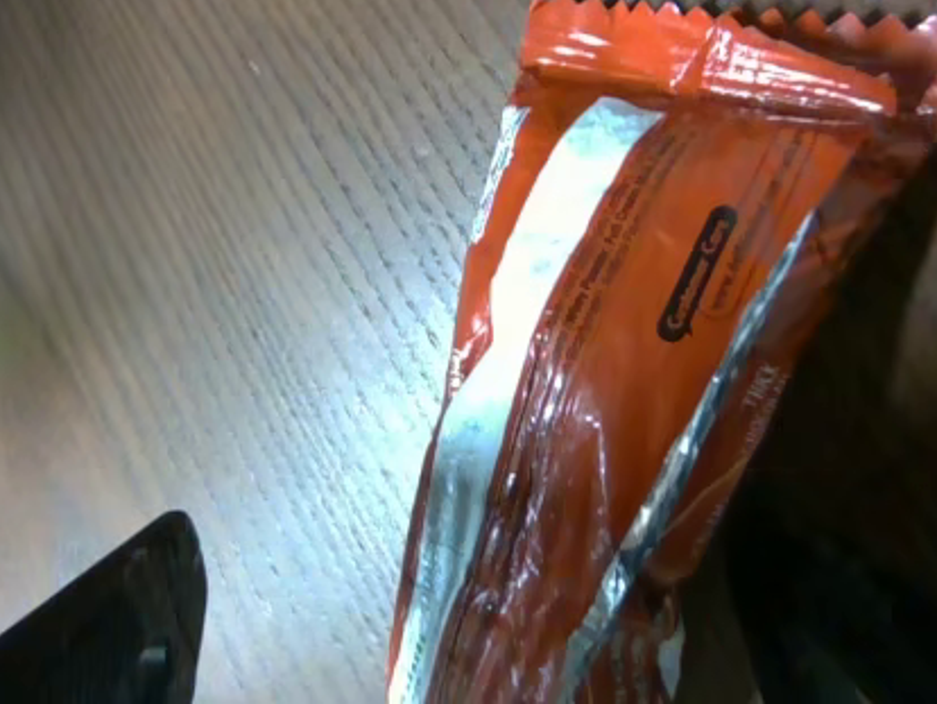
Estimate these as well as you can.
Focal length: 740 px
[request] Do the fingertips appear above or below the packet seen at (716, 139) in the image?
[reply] Below
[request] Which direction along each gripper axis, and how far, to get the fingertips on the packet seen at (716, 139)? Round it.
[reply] Right 0.03 metres, up 0.05 metres and forward 0.01 metres
